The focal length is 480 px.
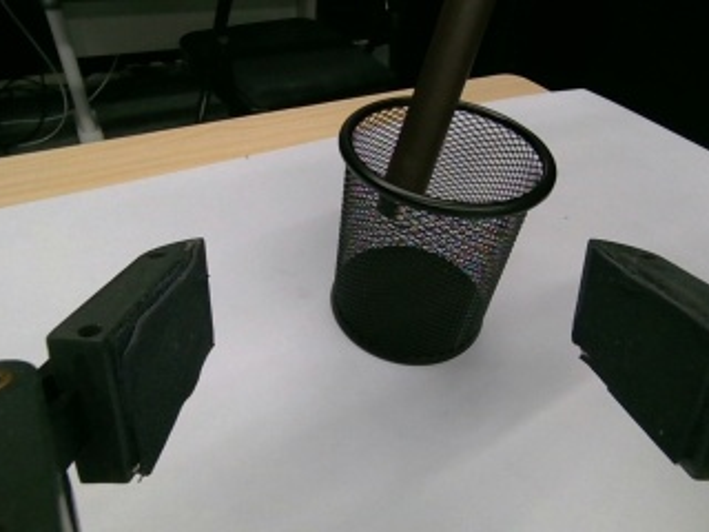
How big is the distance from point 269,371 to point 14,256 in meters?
0.163

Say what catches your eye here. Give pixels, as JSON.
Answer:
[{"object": "black wire-mesh cup", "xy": [442, 236]}]

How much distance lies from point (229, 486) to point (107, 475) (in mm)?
124

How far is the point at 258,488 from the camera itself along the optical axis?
18.8cm

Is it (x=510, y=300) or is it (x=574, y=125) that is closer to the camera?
(x=510, y=300)

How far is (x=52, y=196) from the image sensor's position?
341 mm

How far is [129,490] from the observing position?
183mm

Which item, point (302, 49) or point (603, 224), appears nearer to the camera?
point (603, 224)

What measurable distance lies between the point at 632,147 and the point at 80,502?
0.479 meters

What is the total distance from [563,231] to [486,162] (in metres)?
0.125

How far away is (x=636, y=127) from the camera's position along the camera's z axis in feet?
1.529

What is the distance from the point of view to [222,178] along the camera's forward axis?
0.340 meters

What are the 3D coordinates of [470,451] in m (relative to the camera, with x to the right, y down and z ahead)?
(0.051, 0.080, 0.207)

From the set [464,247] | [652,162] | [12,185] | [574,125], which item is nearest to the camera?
[464,247]

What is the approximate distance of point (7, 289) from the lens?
24.9 centimetres

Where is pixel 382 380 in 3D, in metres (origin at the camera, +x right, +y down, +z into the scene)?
(0.013, 0.054, 0.229)

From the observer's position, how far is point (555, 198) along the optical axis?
1.173ft

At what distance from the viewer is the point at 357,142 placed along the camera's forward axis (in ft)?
0.714
